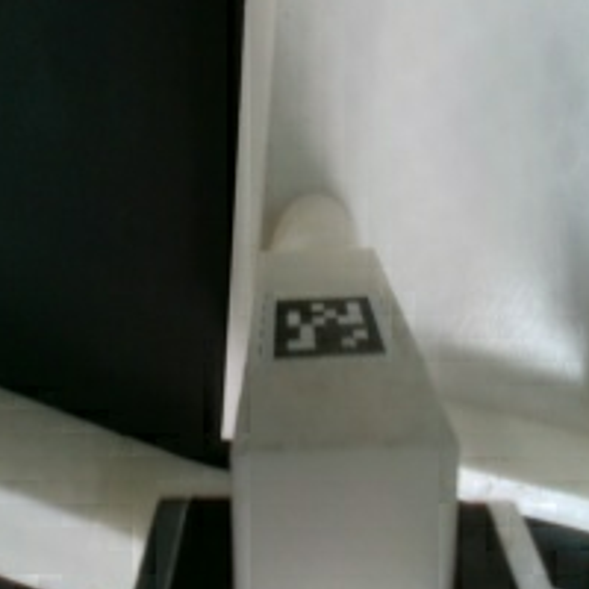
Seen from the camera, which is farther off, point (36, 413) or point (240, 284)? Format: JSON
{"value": "point (36, 413)"}

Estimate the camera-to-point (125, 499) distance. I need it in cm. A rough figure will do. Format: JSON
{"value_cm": 16}

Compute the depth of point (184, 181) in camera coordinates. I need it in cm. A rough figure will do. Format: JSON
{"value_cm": 16}

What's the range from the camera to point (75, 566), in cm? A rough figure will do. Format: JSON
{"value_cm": 16}

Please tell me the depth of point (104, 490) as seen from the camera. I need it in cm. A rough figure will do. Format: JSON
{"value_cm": 17}

